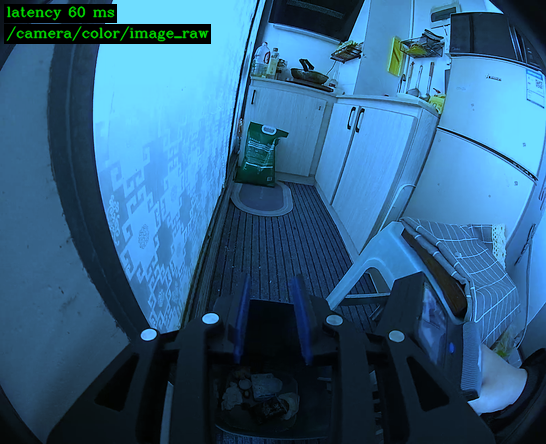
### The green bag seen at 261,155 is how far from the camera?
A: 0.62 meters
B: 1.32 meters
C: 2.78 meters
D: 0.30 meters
B: 1.32 meters

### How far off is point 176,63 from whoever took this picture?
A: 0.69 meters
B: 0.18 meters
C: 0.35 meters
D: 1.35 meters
B: 0.18 meters

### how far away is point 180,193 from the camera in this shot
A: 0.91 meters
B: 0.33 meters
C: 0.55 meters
B: 0.33 meters

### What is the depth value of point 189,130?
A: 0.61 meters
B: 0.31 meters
B: 0.31 meters

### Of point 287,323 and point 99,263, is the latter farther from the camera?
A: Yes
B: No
B: No

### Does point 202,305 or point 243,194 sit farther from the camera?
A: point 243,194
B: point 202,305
A: point 243,194

